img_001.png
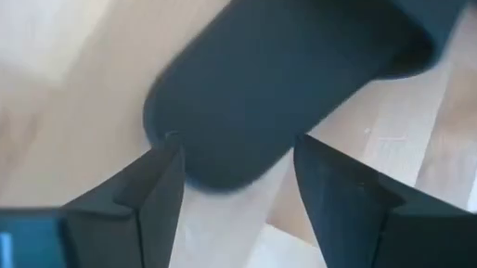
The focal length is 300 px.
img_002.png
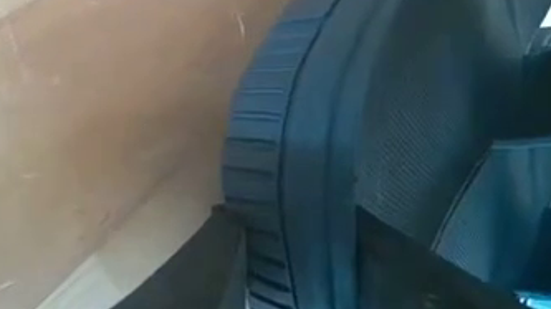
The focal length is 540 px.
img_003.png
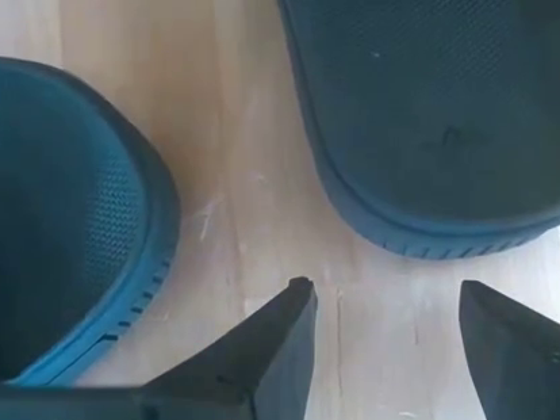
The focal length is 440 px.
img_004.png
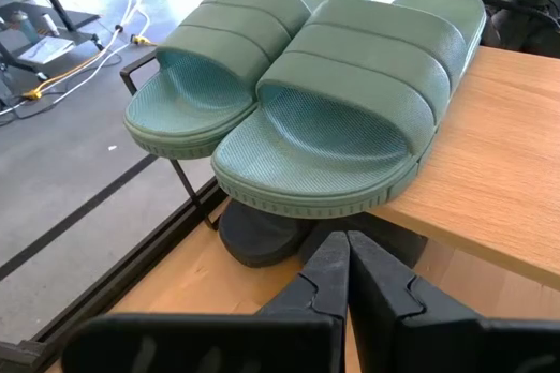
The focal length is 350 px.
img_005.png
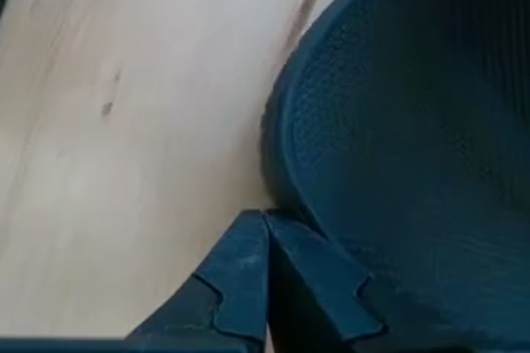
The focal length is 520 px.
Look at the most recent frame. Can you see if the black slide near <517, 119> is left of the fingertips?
no
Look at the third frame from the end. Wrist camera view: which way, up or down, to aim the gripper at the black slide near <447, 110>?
up
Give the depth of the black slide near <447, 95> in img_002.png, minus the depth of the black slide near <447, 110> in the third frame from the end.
7.7 centimetres
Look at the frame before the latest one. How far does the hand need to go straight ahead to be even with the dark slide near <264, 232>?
approx. 19.5 centimetres
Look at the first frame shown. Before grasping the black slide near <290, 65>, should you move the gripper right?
yes
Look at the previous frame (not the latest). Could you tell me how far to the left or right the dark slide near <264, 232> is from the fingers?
left: 5.8 centimetres
